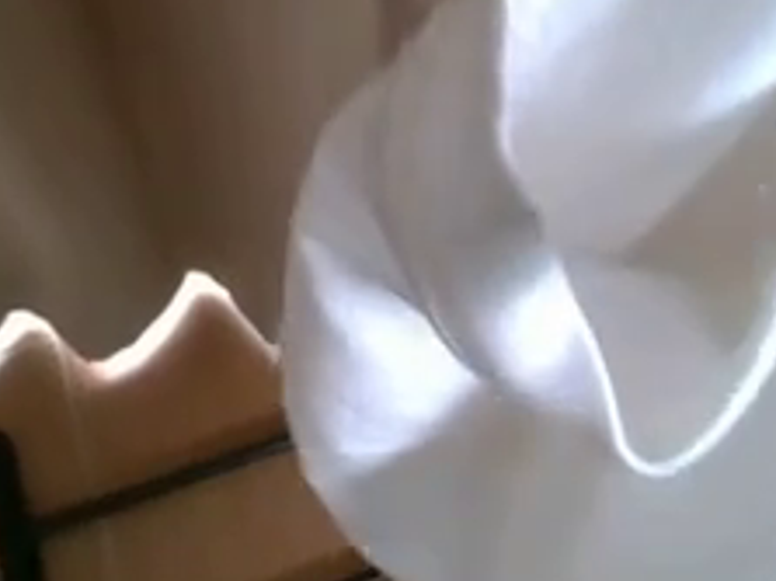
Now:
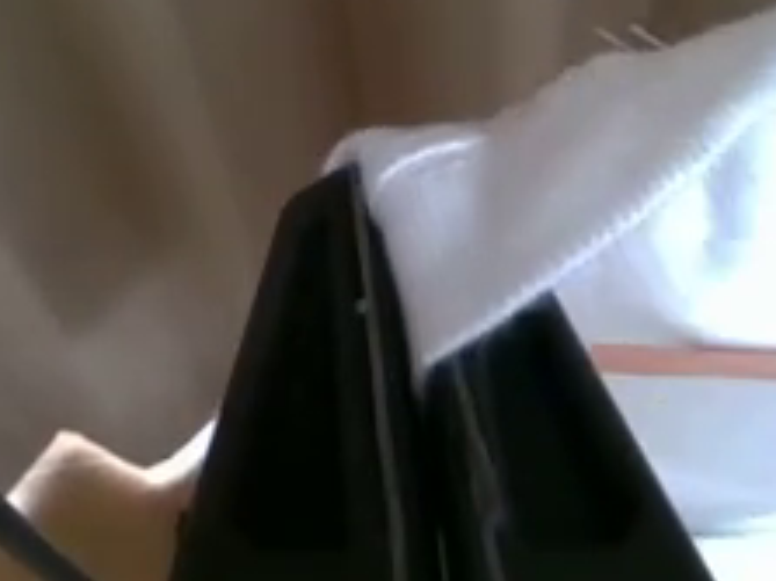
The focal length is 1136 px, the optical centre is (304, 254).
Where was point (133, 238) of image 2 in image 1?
out of view
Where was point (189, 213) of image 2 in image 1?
out of view
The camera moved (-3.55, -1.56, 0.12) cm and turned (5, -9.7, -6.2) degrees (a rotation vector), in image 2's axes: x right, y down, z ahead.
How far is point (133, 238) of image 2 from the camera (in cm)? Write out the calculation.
Match in image 1: out of view, so can't triangulate
Depth ≈ 94.7 cm
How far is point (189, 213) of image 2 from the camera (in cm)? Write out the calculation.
Match in image 1: out of view, so can't triangulate
Depth ≈ 93.7 cm
